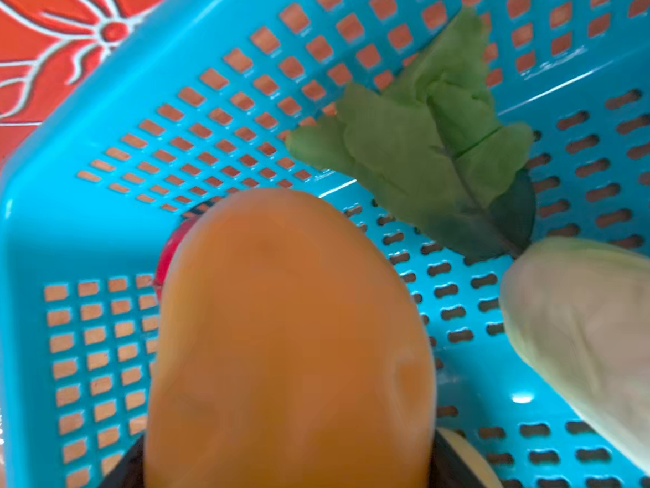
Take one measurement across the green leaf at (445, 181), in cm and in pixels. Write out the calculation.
Physical size ≈ 6.5 cm
Edge pixels: (386, 89), (493, 256)
Size in the image = sqrt((493 - 386)^2 + (256 - 89)^2) = 198 px
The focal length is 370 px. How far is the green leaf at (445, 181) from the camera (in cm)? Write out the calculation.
Distance from the camera = focal length * physical size / size in the image = 370 * 6.5 / 198 = 12.1 cm
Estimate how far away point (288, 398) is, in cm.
6.7
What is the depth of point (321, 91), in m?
0.132
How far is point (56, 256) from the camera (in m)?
0.172
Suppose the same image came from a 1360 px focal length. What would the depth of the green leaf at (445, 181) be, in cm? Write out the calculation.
Distance from the camera = focal length * physical size / size in the image = 1360 * 6.5 / 198 = 44.6 cm
